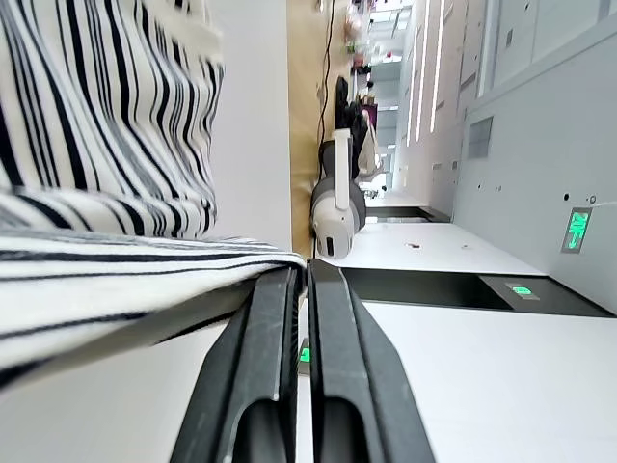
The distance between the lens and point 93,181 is 92 mm.
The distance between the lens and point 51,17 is 93 mm.
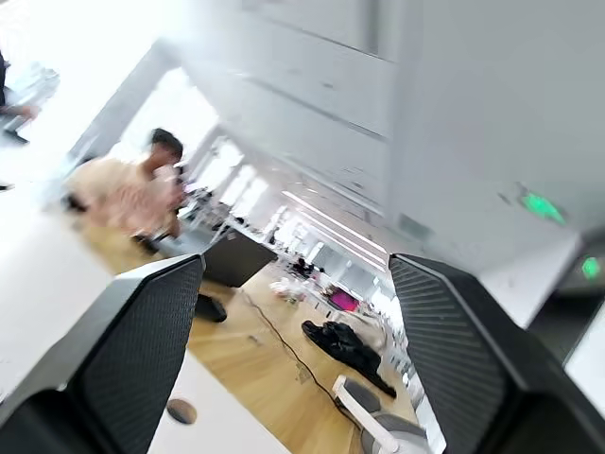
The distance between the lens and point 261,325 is 954 mm.
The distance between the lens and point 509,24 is 1448 mm.
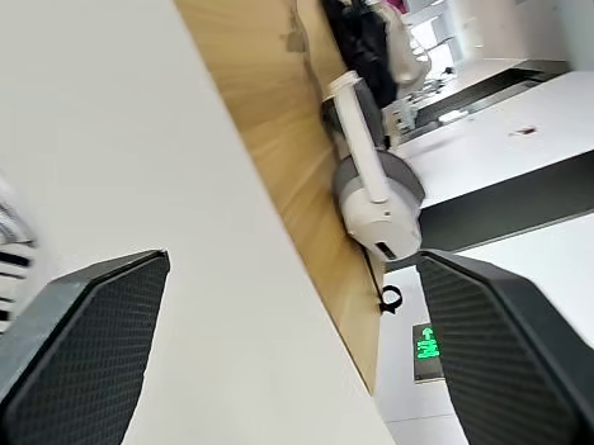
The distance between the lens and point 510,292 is 68 mm.
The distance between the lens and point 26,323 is 62 mm.
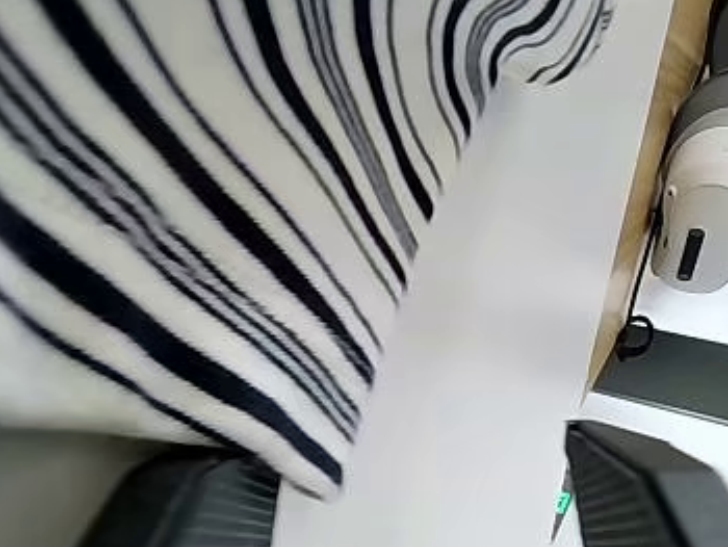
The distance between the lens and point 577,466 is 85 mm.
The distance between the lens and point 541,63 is 155 mm.
